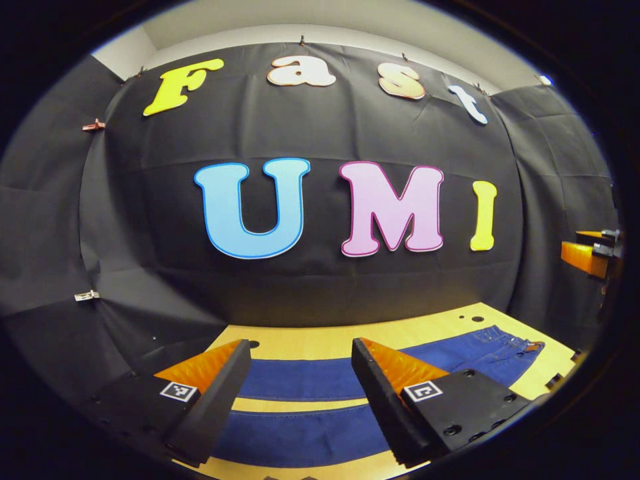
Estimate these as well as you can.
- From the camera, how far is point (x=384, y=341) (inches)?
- Somewhere near 25 inches.
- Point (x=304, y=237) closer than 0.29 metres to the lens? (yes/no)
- no
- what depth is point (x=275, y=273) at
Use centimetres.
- Its depth is about 64 centimetres.
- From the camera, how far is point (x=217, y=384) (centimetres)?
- Maybe 8 centimetres.
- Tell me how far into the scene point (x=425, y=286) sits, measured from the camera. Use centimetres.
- I'd estimate 70 centimetres.
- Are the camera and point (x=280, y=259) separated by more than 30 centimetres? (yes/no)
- yes
